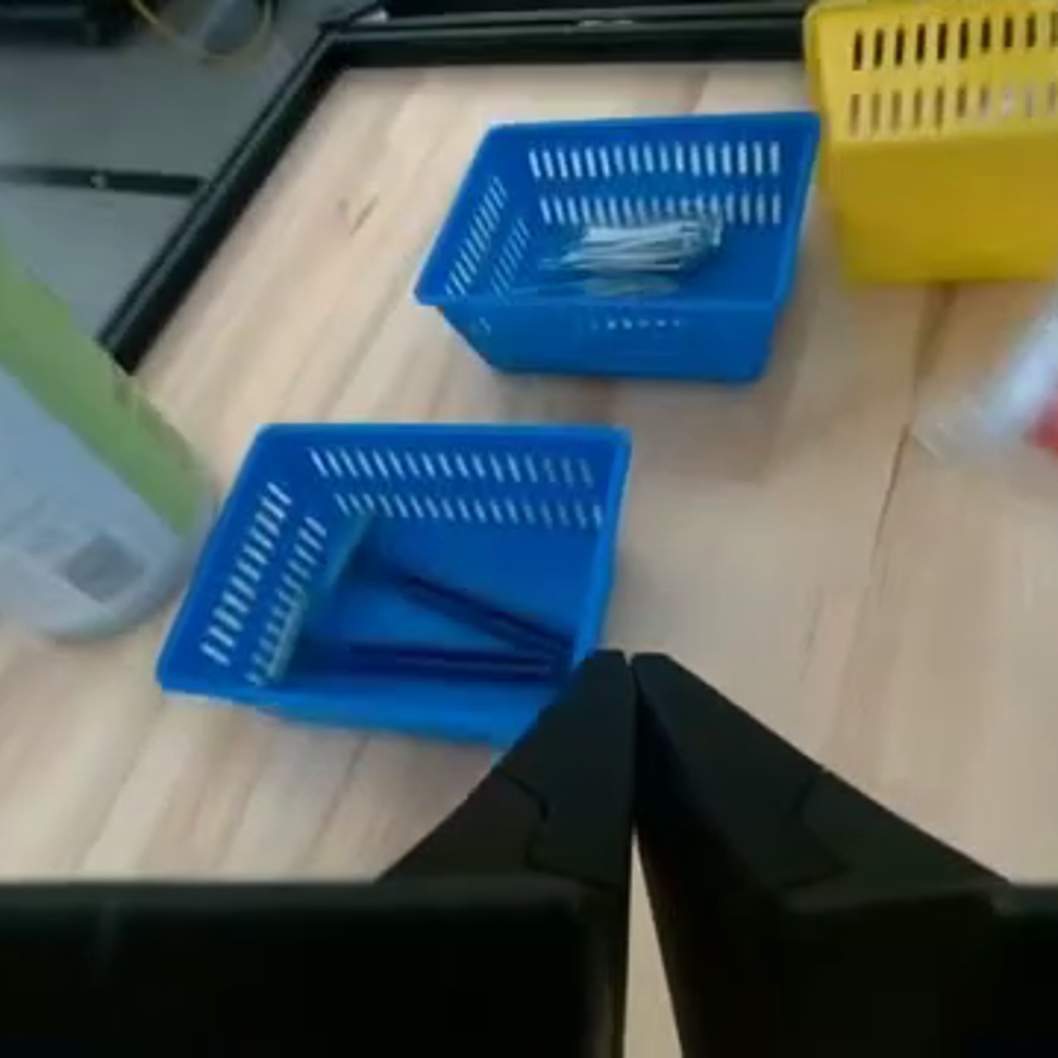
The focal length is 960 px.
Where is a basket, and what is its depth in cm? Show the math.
Position in the image: (568, 174)
Endpoints: (609, 376), (621, 120)
Span in pixels = sqrt((621 - 609)^2 + (376 - 120)^2) = 256 px
Real span: about 11.7 cm
Distance = focal length * real span / span in pixels = 960 * 11.7 / 256 = 43.9 cm
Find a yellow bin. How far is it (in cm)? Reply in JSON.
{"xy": [991, 101], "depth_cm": 34.1}
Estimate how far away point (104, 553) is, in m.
0.382
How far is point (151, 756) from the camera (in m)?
0.379
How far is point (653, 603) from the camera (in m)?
0.358
